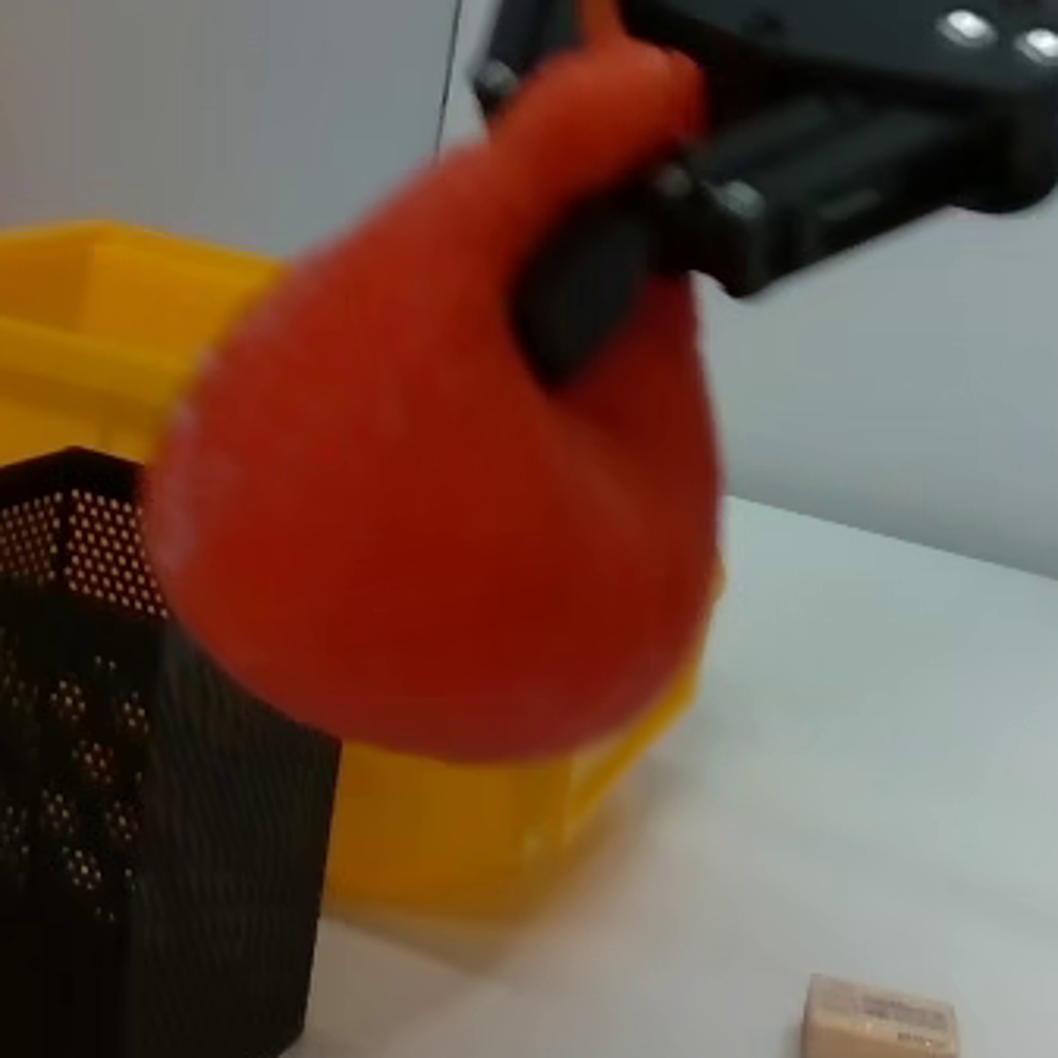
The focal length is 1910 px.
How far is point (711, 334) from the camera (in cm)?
87.6
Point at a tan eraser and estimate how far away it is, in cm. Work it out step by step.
Location: (871, 1034)
Endpoints: (805, 1020), (955, 1055)
Size in pixels = √((955 - 805)² + (1055 - 1020)²) = 154 px
Actual size ≈ 3.2 cm
Distance = focal length × actual size / size in pixels = 1910 × 3.2 / 154 = 39.7 cm
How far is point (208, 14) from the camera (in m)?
0.681
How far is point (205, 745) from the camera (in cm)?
33.1
